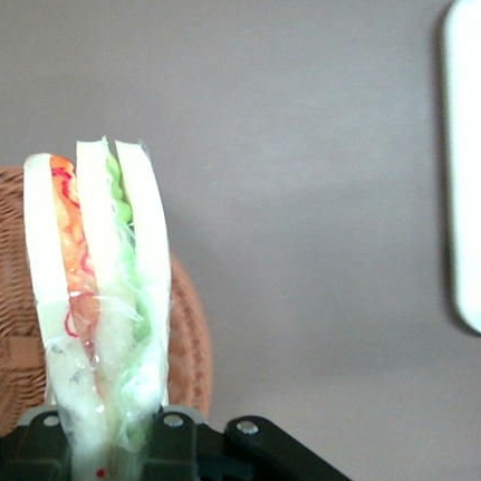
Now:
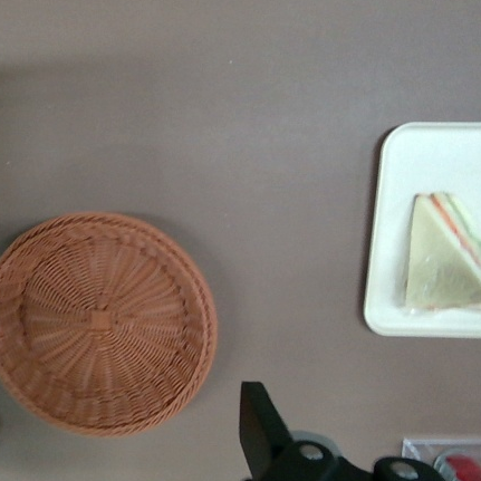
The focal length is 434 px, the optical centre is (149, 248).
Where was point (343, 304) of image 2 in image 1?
[415, 292]
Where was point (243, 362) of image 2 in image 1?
[265, 402]
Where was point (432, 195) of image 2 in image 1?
out of view
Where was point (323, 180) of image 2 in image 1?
[353, 93]
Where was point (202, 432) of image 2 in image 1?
out of view
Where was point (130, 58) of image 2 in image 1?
out of view
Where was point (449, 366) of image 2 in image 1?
out of view
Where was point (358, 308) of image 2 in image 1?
[443, 297]
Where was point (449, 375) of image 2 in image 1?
out of view
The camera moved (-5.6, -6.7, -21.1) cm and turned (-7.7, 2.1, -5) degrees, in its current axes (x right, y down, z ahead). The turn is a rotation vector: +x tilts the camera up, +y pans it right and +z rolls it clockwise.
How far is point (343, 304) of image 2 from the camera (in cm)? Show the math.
Match in image 1: (415, 292)
Lens distortion: small
With the camera's turn undone = (415, 292) rotated by (7.7, -2.1, 5) degrees = (389, 255)
Shift in y = 255 − 304 = -49 px
Pixels from centre = 255 − 248 = 7 px
Depth = (focal length × move down − pixels from centre × move ahead) ÷ shift = (434 × (-6.7) − 7 × (-21.1)) ÷ (-49) = (-2907.8 − (-147.7)) ÷ (-49) = -2760.1 ÷ (-49) = 56.3 cm
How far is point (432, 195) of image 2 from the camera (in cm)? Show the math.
Match in image 1: out of view, so can't triangulate
Depth ≈ 52.6 cm
